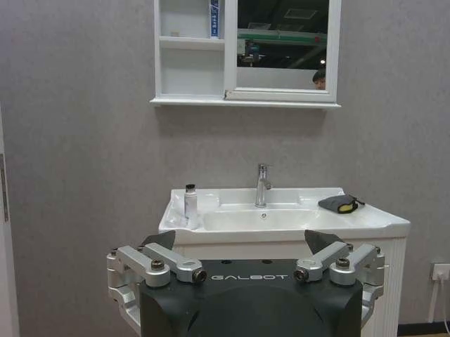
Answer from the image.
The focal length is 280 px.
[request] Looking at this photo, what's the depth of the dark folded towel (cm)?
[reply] Roughly 111.5 cm
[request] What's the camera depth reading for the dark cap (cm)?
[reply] Roughly 89.8 cm
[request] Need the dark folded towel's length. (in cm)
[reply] Roughly 16.8 cm
